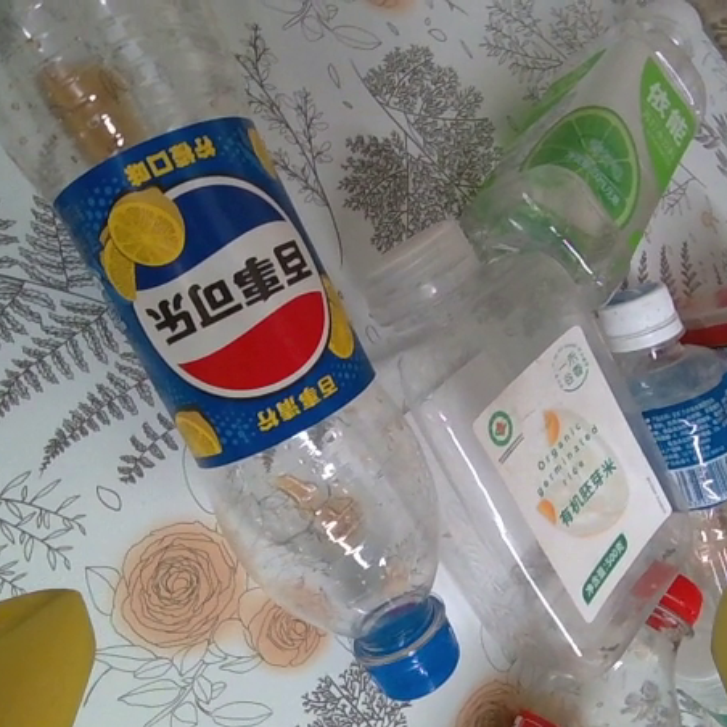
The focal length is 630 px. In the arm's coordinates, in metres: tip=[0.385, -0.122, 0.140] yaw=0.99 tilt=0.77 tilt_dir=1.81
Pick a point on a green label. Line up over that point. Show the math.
Green label: at (668, 121)
Spot straight below the gripper: (183, 524)
Offset right in the image ≈ 0.170 m
Offset up in the image ≈ 0.150 m
Image right, in the arm's axes = (cos(yaw), sin(yaw)) = (cos(0.99), sin(0.99)) = (0.549, 0.836)
Image up, in the arm's axes = (-sin(yaw), cos(yaw)) = (-0.836, 0.549)
Move = offset right × image right + offset up × image up = 0.170 × (0.549, 0.836) + 0.150 × (-0.836, 0.549) = (-0.032, 0.224) m
Target = tip + move = (0.385, -0.122) + (-0.032, 0.224) = (0.353, 0.102) m
Length of the move = √((-0.032)² + 0.224²) = 0.226 m
Lined up already (within 0.02 m)? 0.226 ≥ 0.02, so no
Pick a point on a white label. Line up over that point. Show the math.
White label: at (562, 446)
Spot straight below the gripper: (183, 524)
Offset right in the image ≈ 0.114 m
Offset up in the image ≈ 0.022 m
Image right, in the arm's axes = (cos(yaw), sin(yaw)) = (cos(0.99), sin(0.99)) = (0.549, 0.836)
Image up, in the arm's axes = (-sin(yaw), cos(yaw)) = (-0.836, 0.549)
Move = offset right × image right + offset up × image up = 0.114 × (0.549, 0.836) + 0.022 × (-0.836, 0.549) = (0.044, 0.107) m
Target = tip + move = (0.385, -0.122) + (0.044, 0.107) = (0.429, -0.015) m
Length of the move = √(0.044² + 0.107²) = 0.116 m
Lined up already (within 0.02 m)? 0.116 ≥ 0.02, so no
